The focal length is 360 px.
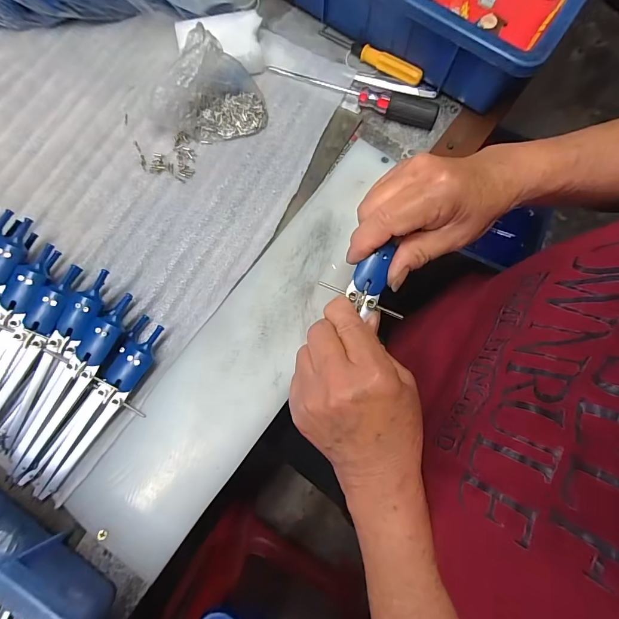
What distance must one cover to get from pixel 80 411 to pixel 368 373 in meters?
0.225

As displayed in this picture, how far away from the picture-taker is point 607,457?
0.146 meters

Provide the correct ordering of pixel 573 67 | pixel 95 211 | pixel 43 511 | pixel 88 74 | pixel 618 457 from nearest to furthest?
pixel 618 457 → pixel 43 511 → pixel 95 211 → pixel 88 74 → pixel 573 67

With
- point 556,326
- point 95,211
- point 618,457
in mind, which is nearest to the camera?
point 618,457

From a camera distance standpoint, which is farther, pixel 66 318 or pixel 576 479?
pixel 66 318

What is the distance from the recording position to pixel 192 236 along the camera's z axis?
326mm

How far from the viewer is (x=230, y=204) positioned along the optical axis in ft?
1.101

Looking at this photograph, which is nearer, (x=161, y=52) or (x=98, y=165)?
(x=98, y=165)

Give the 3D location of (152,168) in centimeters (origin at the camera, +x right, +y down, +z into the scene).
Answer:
(-14.8, -13.3, 34.0)

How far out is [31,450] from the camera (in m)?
0.264

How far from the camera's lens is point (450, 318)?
1.028 feet

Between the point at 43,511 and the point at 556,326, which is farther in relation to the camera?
the point at 43,511

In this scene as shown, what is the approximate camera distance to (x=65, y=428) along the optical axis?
10.63 inches

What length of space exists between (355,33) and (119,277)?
34.2cm

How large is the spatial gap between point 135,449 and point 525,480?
258 millimetres

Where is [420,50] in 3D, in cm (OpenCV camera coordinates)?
(10.8, -25.1, 34.7)

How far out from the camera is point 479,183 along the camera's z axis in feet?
0.689

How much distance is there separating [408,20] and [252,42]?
0.150 m

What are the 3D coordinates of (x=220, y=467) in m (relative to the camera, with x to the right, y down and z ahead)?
(-0.069, 0.121, 0.276)

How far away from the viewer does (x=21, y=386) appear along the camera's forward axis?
27.0 centimetres

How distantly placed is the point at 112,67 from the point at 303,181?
23.1cm

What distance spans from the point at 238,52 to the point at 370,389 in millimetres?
349

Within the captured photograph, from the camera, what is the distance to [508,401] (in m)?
0.198
